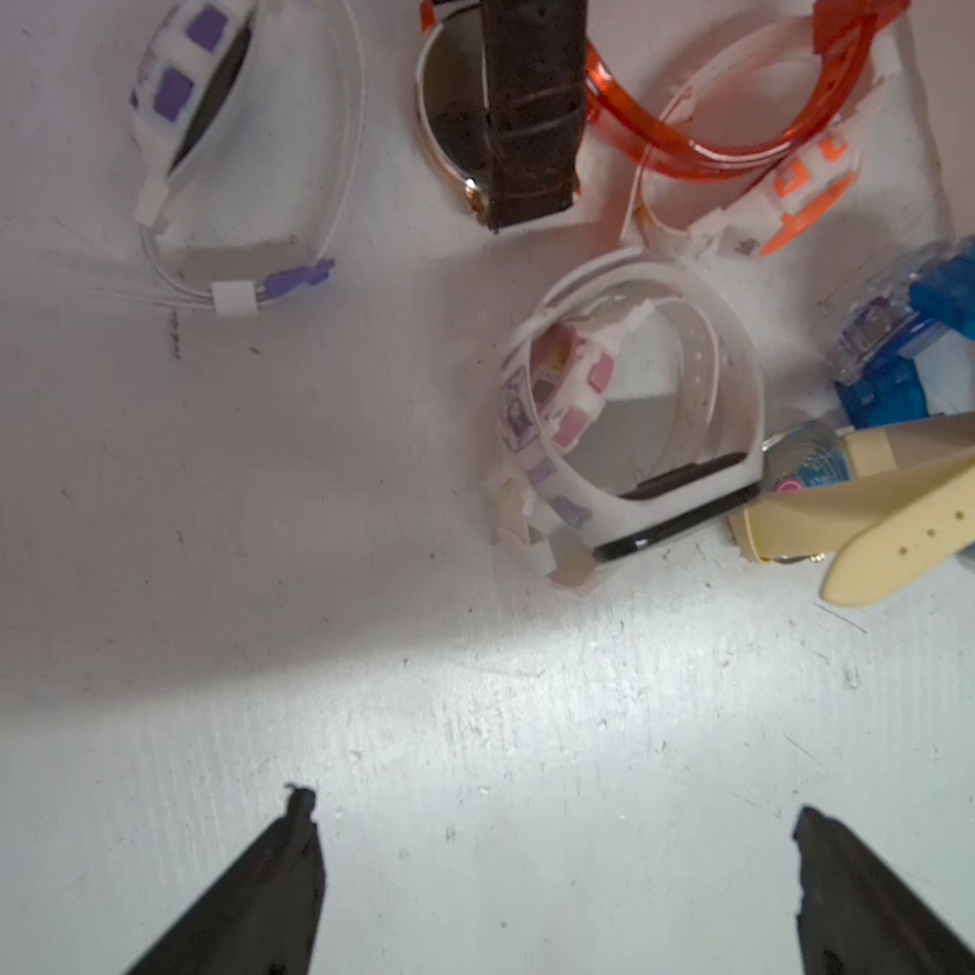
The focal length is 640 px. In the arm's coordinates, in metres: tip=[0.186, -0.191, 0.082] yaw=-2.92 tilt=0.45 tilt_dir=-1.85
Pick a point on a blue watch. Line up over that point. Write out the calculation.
Blue watch: pixel (971, 289)
Where the gripper would land: (487, 679)
Offset right in the image ~ 0.097 m
Offset up in the image ~ 0.087 m
Image right, in the arm's axes = (cos(yaw), sin(yaw)) = (cos(-2.92), sin(-2.92)) = (-0.976, -0.220)
Image up, in the arm's axes = (-sin(yaw), cos(yaw)) = (0.220, -0.976)
Move = offset right * image right + offset up * image up = 0.097 * (-0.976, -0.220) + 0.087 * (0.220, -0.976) = (-0.076, -0.106) m
New position = tip + move = (0.186, -0.191) + (-0.076, -0.106) = (0.110, -0.297) m
Distance to move = sqrt((-0.076)**2 + (-0.106)**2) = 0.130 m
Lined up before the move (within 0.02 m)? 0.130 >= 0.02, so no
